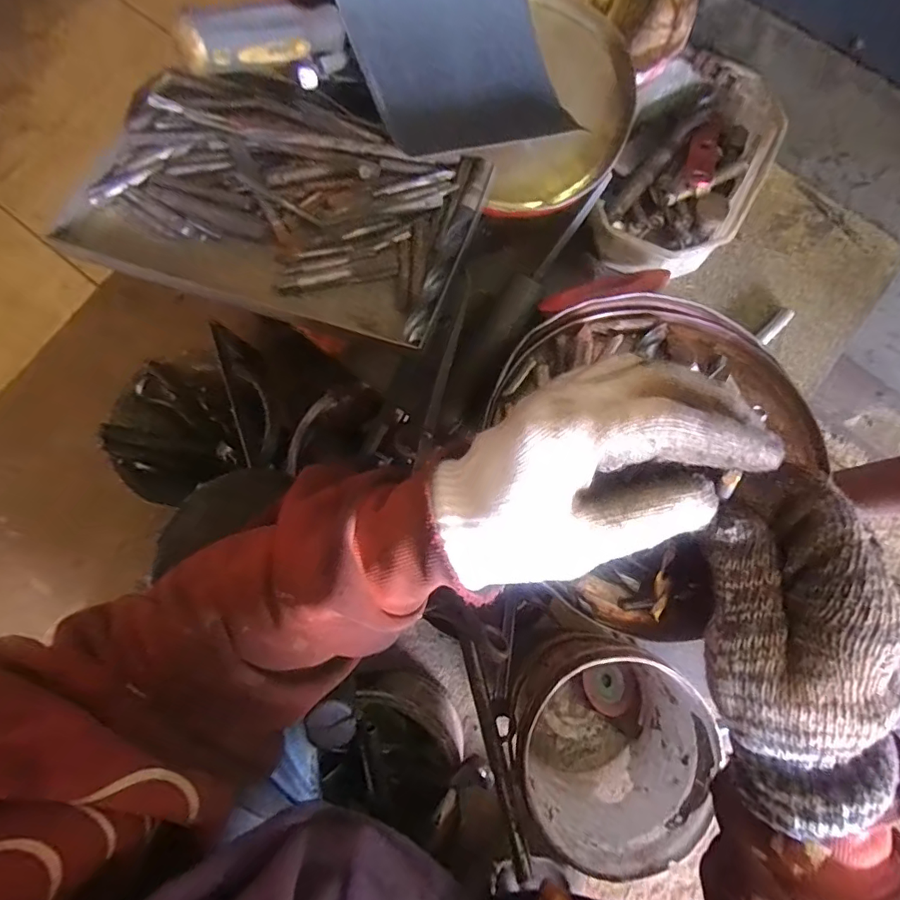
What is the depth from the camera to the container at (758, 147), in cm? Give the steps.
Opposite edges: (710, 52), (624, 273)
Real span parallel to the image plane ≈ 19.8 cm
Apparent span = √((710 - 624)² + (273 - 52)²) = 237 px
Focal length ≈ 510 px
Distance = focal length × real span / apparent span = 510 × 19.8 / 237 = 42.6 cm
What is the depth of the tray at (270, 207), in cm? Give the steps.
Opposite edges: (113, 145), (456, 272)
Real span parallel to the image plane ≈ 24.9 cm
Apparent span = √((456 - 113)² + (272 - 145)²) = 366 px
Distance = focal length × real span / apparent span = 510 × 24.9 / 366 = 34.7 cm
